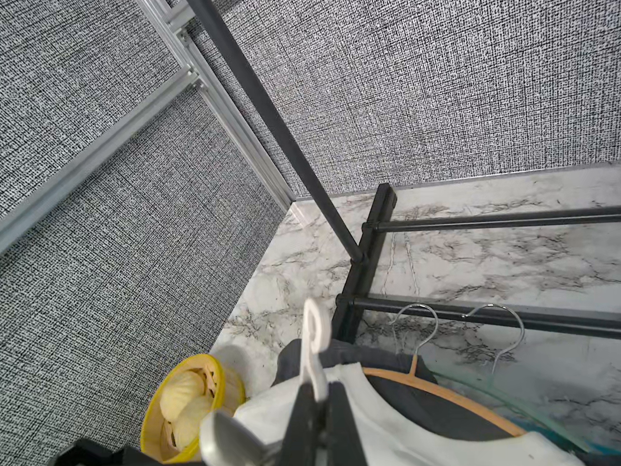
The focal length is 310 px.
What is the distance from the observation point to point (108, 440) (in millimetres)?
573

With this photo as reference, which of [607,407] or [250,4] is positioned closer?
[607,407]

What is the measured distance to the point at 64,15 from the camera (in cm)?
53.4

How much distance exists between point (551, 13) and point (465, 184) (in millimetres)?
278

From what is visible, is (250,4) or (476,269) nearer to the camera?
(476,269)

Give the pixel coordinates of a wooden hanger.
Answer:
[443,391]

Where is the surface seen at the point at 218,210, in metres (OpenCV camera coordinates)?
(-0.227, -0.054, 0.764)

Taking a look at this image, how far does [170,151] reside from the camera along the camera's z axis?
678 millimetres

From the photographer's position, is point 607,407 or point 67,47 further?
point 67,47

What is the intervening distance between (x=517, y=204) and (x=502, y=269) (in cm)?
13.3

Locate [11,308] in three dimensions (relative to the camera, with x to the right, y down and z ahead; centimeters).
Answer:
(-45.2, 10.7, 48.0)

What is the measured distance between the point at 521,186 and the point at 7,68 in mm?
860

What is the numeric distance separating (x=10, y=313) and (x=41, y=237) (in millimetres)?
112

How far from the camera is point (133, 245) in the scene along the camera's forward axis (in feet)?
2.019

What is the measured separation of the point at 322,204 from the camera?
0.465 metres

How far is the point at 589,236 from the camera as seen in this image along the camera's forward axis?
42.3 centimetres

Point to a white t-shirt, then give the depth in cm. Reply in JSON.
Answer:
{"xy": [438, 448], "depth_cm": 26.2}

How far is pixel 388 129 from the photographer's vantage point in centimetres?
62.8

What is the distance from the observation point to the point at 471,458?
24.8cm
